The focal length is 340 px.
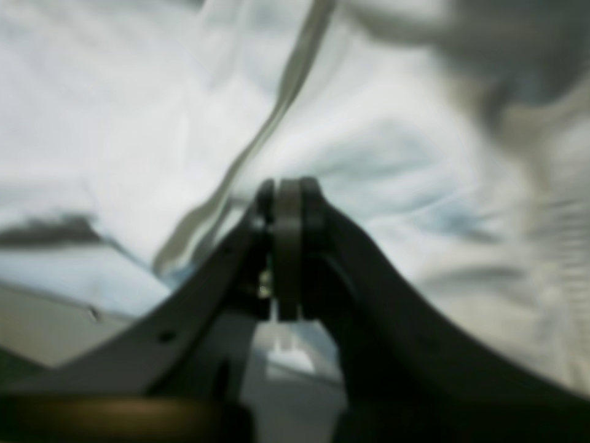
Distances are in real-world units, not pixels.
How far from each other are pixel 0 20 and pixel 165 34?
20.0 cm

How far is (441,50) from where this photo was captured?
0.148 m

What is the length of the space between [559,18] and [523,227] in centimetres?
8.3

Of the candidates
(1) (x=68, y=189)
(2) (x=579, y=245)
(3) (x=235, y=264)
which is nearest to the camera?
(3) (x=235, y=264)

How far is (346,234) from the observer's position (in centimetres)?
8.8

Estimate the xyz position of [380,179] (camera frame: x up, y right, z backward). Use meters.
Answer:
(0.020, 0.040, -0.158)

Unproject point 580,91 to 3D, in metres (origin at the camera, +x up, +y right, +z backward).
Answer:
(0.049, 0.109, -0.127)

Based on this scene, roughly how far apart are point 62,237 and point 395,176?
0.248 metres

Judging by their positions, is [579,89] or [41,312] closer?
[579,89]

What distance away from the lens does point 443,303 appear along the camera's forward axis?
146 mm

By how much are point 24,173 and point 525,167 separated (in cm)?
34.1

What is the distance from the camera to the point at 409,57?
15.3 cm

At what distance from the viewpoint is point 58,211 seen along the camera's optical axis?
25.4cm

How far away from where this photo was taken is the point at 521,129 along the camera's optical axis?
0.135 metres

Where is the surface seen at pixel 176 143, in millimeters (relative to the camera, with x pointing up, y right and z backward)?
(49, -74, -211)

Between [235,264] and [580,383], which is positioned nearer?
[235,264]

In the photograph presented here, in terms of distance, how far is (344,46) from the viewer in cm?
16.6

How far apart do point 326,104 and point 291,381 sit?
0.144 metres

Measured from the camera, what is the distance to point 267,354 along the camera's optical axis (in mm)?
182

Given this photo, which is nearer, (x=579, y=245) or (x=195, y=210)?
(x=579, y=245)

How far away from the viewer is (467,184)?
14.2 centimetres

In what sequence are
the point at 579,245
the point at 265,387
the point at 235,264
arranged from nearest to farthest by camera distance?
the point at 235,264 → the point at 579,245 → the point at 265,387

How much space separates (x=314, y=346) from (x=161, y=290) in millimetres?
109
